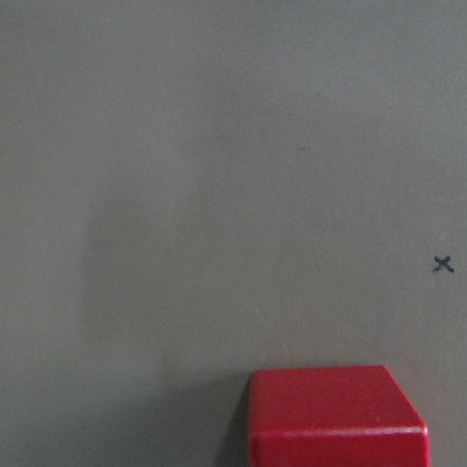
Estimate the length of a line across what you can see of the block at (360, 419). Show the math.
Real size ≈ 4.9 cm
Edge pixels: (249, 419), (421, 419)
Apparent size = 421 - 249 = 172 px
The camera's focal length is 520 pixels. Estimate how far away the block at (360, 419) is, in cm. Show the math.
Distance from the camera = focal length · real size / apparent size = 520 · 4.9 / 172 = 14.8 cm
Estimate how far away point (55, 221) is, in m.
0.193
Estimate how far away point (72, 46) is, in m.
0.192
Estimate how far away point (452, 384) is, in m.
0.194
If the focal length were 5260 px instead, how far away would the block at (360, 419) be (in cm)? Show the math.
Distance from the camera = focal length · real size / apparent size = 5260 · 4.9 / 172 = 149.8 cm
